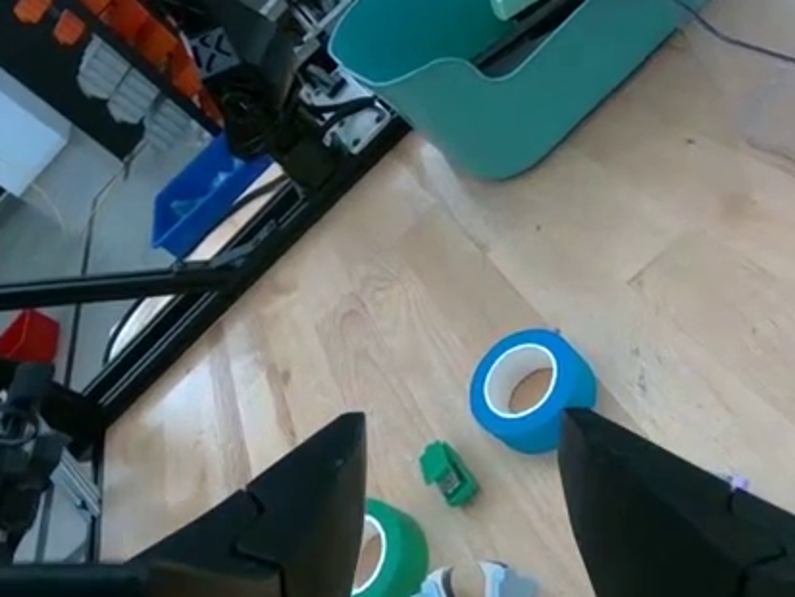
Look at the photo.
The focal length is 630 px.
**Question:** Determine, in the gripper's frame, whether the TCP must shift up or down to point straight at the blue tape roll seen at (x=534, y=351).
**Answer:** Down

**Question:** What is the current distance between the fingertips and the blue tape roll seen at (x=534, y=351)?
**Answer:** 23.4 centimeters

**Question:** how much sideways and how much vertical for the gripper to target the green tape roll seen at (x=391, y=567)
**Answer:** Left by 1.6 centimeters; down by 16.9 centimeters

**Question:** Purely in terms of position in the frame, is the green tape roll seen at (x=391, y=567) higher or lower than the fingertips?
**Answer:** Lower

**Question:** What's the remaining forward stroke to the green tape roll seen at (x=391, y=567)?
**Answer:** 15.8 centimeters

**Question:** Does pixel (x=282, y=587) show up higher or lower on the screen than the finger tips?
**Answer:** Lower

